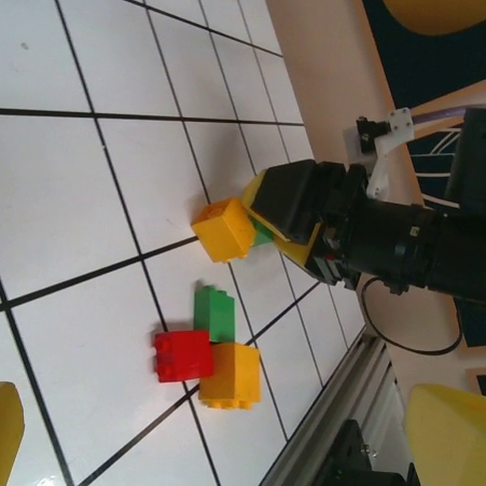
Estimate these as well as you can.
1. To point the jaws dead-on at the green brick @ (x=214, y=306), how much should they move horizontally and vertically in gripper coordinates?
right 0.003 metres, then down 0.107 metres
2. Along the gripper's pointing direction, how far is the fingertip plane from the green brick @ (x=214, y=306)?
0.196 metres
